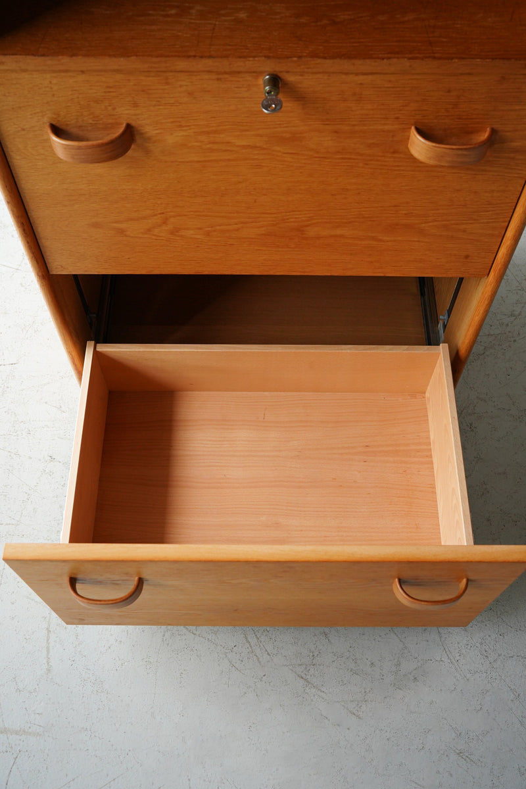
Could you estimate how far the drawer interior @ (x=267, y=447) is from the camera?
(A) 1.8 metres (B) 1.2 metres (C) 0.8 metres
(A) 1.8 metres
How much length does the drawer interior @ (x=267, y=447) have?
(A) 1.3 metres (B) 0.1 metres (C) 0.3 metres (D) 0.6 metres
(D) 0.6 metres
